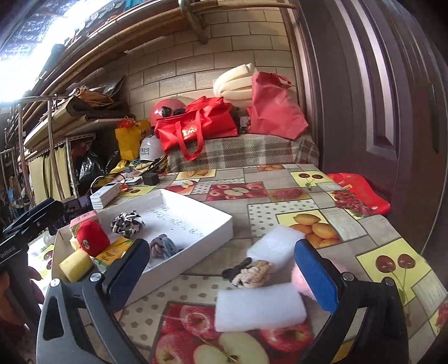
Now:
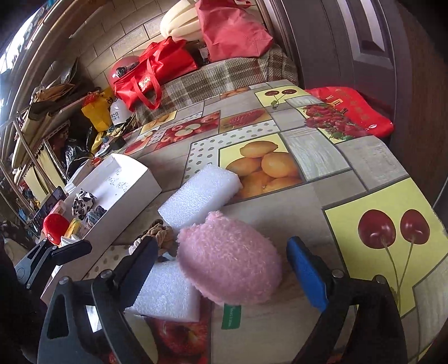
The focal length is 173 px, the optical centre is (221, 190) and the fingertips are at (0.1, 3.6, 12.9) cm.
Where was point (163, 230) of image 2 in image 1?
[267, 264]
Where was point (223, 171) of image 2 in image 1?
[295, 231]
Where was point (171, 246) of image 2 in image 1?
[270, 277]
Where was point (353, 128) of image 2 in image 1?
[367, 210]
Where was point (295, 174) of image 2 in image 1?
[336, 237]
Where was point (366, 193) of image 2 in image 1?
[377, 247]
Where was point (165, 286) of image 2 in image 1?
[282, 300]
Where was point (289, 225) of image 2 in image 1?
[339, 265]
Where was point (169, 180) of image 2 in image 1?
[238, 231]
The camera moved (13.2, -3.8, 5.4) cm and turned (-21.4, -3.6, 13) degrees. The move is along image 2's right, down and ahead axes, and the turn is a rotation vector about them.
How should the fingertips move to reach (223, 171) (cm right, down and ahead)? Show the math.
Same point in image 1: (295, 231)
Lens distortion: too large to triangulate
Depth by eye ≈ 19.7 cm
Right of the camera = (x - centre x) * depth / focal length = (223 - 221) * 19.7 / 173 = 0.2 cm
Down from the camera = (y - centre y) * depth / focal length = (171 - 190) * 19.7 / 173 = -2.2 cm
Offset = (right, down, depth) - fingertips = (0.2, -2.2, 19.7) - (0.1, 3.6, 12.9) = (0.1, -5.8, 6.8) cm
Between the fingers? no
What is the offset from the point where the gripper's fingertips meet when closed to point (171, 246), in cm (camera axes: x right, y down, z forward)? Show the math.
Same point in image 1: (270, 277)
Lens distortion: too large to triangulate
Depth by eye ≈ 14.8 cm
Right of the camera ≈ -4.6 cm
Down from the camera ≈ 5.1 cm
Offset = (right, down, depth) - fingertips = (-4.6, 5.1, 14.8) - (0.1, 3.6, 12.9) = (-4.7, 1.5, 1.9) cm
Between the fingers? no
